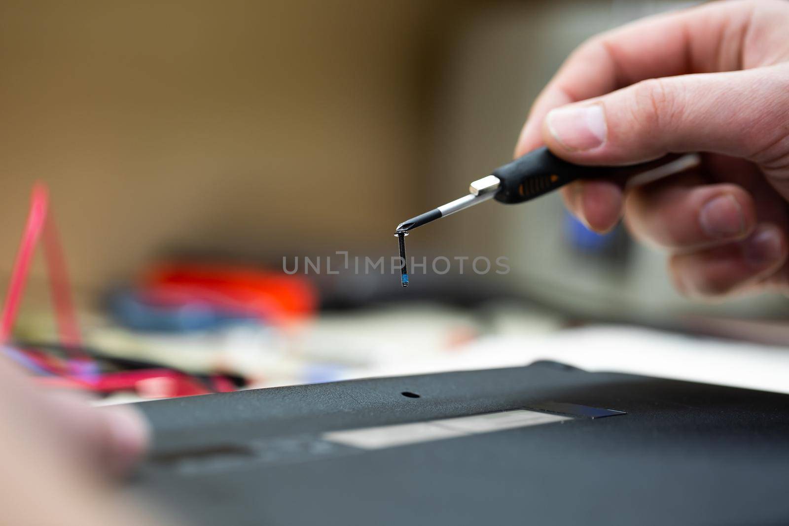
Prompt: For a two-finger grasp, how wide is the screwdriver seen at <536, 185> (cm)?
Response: Best guess: 1.2 cm.

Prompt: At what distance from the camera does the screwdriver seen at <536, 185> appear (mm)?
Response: Looks like 310 mm.

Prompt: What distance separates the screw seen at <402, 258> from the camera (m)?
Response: It's roughly 0.260 m from the lens.

